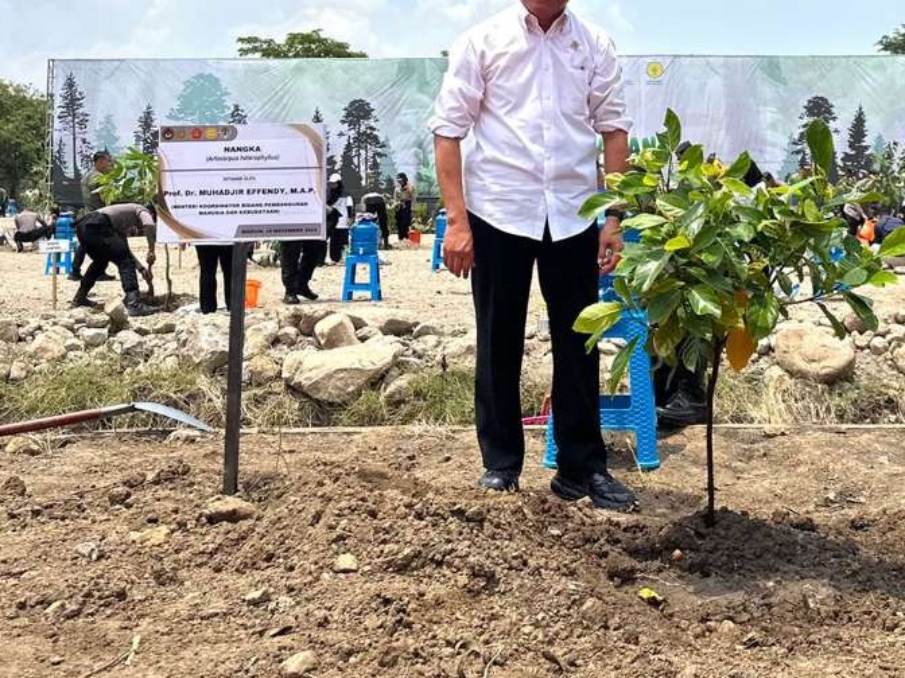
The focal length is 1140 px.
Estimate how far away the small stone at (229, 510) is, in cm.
341.4
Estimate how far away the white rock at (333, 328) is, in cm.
634.0
